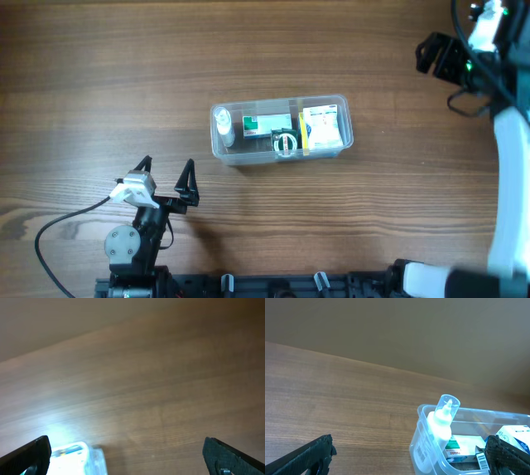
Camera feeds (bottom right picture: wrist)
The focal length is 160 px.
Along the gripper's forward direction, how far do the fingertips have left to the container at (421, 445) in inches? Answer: 4.7 in
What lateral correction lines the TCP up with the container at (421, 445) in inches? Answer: right 0.8 in
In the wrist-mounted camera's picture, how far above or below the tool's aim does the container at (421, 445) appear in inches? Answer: down 5.0 in
